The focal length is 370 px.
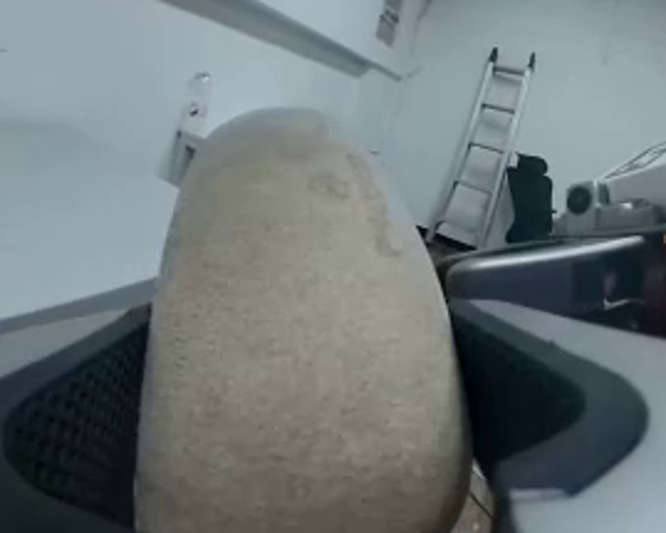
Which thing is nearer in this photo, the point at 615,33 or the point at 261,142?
the point at 261,142

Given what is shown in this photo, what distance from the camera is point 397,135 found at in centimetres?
348.4

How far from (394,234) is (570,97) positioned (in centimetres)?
361.4

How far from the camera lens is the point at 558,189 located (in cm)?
296.0

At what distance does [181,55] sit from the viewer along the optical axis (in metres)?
1.391

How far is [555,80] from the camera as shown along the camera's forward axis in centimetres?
273.1

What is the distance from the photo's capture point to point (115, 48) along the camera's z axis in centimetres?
112.6

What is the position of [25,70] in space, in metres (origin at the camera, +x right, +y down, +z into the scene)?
(-1.050, -0.579, 0.906)

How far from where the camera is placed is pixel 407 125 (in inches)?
134.65

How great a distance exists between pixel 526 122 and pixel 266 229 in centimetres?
355.2

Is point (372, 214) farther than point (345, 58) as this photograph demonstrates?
No

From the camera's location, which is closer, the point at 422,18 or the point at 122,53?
the point at 122,53

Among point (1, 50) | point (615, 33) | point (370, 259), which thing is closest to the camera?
point (370, 259)

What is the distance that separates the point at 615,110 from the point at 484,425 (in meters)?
3.673

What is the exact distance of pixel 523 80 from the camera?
2.766m

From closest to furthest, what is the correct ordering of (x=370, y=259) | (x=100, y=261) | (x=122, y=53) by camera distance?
(x=370, y=259), (x=100, y=261), (x=122, y=53)

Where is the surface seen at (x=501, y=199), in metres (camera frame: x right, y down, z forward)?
(1.452, -0.512, 3.068)

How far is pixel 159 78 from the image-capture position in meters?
1.359

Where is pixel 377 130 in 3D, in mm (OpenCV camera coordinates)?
(436, -1261, 3345)

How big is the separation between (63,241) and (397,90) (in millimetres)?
3428

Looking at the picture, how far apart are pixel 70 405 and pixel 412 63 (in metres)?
3.843

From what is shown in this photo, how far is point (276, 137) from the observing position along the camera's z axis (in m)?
0.090

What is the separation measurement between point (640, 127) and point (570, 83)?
71.6 cm
